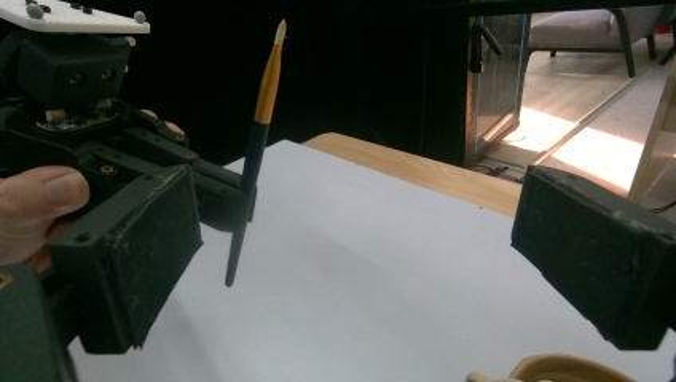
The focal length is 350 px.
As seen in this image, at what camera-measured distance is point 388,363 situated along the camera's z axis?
0.25 metres

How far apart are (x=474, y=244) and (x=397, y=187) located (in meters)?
0.14

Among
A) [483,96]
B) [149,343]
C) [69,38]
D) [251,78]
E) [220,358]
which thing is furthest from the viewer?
[483,96]

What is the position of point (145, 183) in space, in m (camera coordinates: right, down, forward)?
(-0.042, -0.002, 0.076)

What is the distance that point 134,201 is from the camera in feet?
0.22

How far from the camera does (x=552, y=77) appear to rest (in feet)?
9.18

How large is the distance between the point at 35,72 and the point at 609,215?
21.8 cm

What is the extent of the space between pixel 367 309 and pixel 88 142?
0.758ft

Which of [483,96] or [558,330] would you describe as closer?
[558,330]

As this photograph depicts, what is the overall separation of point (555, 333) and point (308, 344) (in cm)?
18.4

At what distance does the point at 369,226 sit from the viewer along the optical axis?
0.39m

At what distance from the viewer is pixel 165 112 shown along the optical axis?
1039 mm

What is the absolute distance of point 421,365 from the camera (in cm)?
24.5

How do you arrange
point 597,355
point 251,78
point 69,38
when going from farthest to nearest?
point 251,78 → point 597,355 → point 69,38

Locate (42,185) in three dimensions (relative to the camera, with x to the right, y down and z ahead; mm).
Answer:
(-131, -3, 153)

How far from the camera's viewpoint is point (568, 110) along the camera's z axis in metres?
2.18

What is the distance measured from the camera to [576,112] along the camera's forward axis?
2140mm

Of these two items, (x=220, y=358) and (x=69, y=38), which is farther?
(x=220, y=358)

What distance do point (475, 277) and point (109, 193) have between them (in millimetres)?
281

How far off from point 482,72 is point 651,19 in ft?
7.06

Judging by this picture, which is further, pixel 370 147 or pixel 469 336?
pixel 370 147

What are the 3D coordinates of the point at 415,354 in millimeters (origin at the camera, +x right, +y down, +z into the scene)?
(58, 119, 253)

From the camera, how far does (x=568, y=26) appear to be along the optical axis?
8.560 ft
